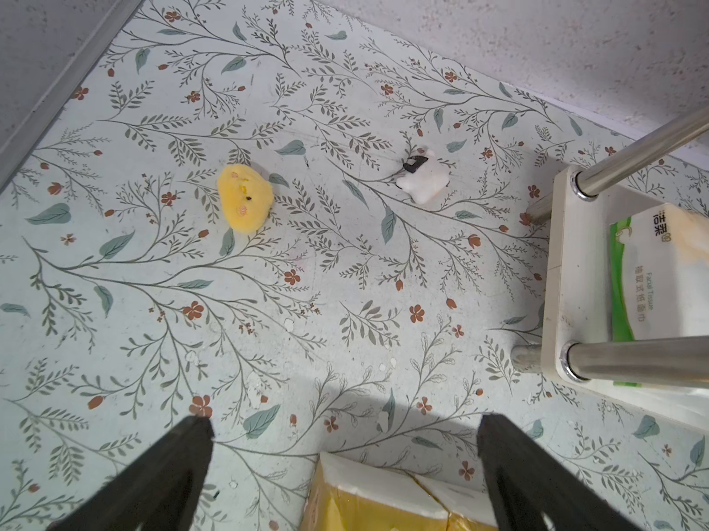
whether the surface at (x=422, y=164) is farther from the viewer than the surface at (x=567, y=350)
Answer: yep
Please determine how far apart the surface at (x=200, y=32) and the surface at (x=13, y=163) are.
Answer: around 0.222m
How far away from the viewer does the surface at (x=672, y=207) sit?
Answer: around 0.227m
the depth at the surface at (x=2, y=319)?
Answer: around 0.236m
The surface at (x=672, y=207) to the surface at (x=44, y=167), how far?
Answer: around 0.530m
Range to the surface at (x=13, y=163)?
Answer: around 0.269m
